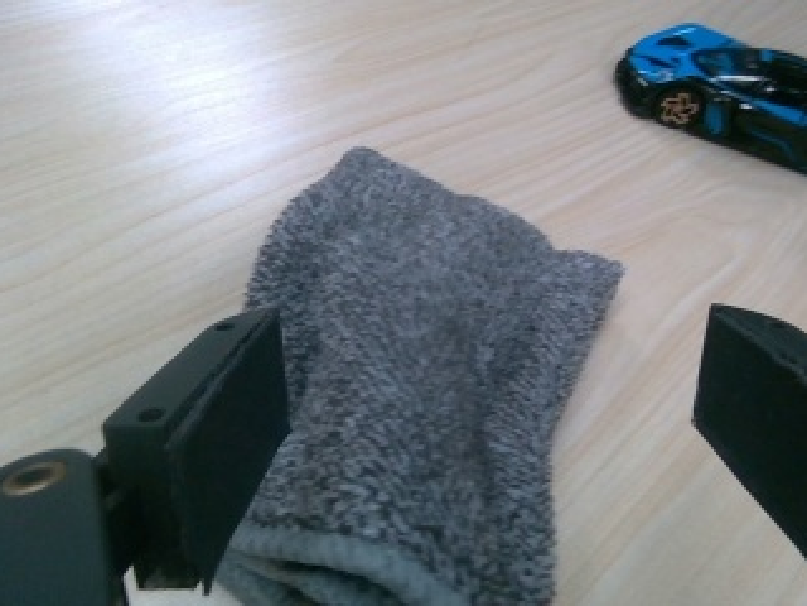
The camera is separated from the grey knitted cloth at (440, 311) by 13 centimeters.
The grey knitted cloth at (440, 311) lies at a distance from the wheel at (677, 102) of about 20 centimeters.
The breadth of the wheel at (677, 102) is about 2 centimeters.
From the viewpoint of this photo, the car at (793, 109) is 26 centimeters away.
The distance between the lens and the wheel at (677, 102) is 27 centimeters.
